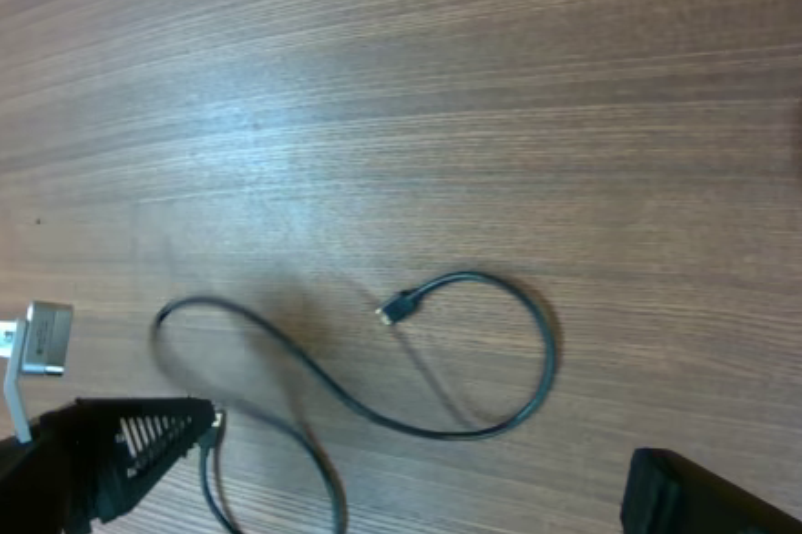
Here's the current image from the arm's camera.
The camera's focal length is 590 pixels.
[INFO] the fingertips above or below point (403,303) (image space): below
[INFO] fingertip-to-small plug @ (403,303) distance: 0.304 m
